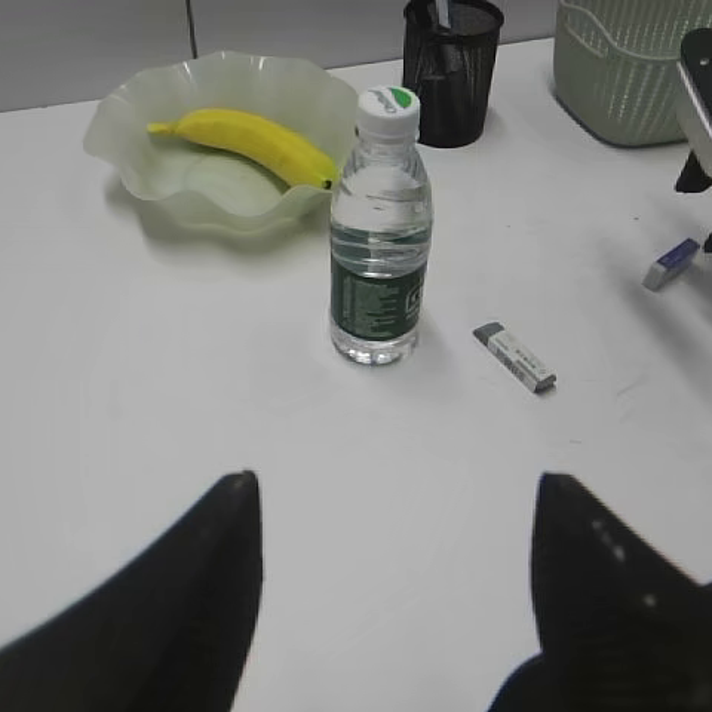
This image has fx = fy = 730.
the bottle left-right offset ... left by 4 mm
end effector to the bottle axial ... 289 mm
